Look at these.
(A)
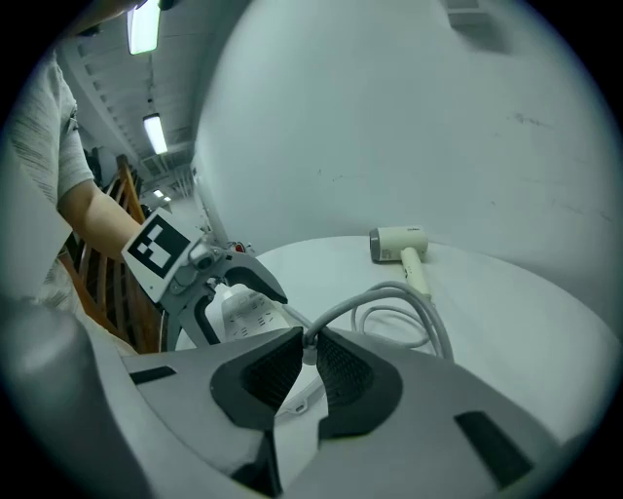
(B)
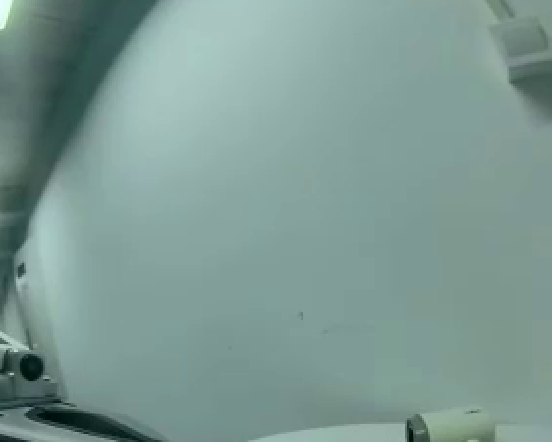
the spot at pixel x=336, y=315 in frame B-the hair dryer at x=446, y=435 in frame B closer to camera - the hair dryer at x=446, y=435 in frame B
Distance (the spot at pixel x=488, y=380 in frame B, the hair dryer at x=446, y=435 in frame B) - 15.7 cm
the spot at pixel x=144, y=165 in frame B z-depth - 102.8 cm
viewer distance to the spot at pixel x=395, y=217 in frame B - 53.7 cm
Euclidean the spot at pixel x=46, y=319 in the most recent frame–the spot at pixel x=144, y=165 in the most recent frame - 188.1 cm
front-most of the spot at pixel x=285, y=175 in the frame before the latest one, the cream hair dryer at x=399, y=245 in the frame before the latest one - the cream hair dryer at x=399, y=245 in the frame before the latest one
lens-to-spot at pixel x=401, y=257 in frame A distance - 26.8 cm
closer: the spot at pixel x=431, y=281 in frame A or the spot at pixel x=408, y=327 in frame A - the spot at pixel x=408, y=327 in frame A
